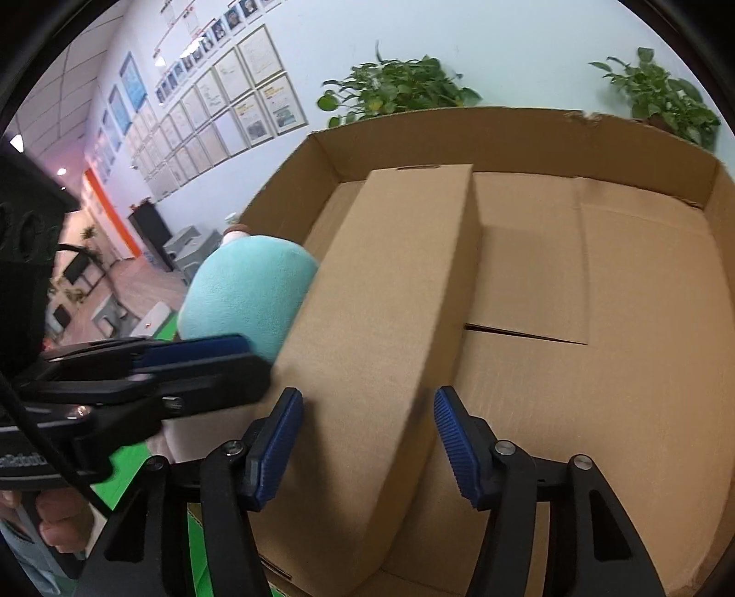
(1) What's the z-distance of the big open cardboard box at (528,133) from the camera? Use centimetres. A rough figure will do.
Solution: 20 cm
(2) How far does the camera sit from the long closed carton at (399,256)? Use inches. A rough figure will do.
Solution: 6 in
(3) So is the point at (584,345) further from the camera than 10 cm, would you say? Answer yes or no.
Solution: yes
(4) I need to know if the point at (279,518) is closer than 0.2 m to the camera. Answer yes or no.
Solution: yes
